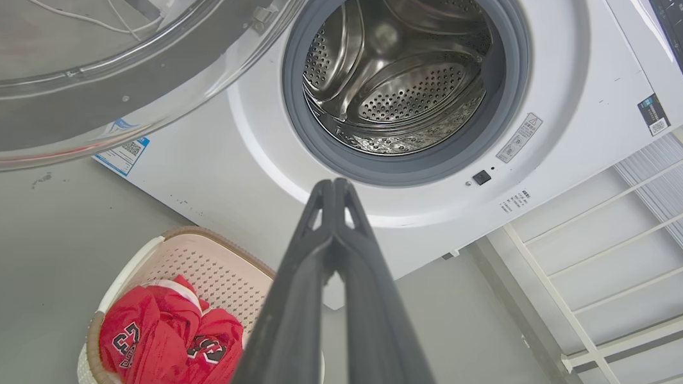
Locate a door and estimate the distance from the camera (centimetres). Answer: (92,57), 23.5 cm
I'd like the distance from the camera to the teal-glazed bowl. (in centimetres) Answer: not found
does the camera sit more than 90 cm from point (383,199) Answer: no
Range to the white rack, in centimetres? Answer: 147.8
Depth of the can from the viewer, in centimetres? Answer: can not found
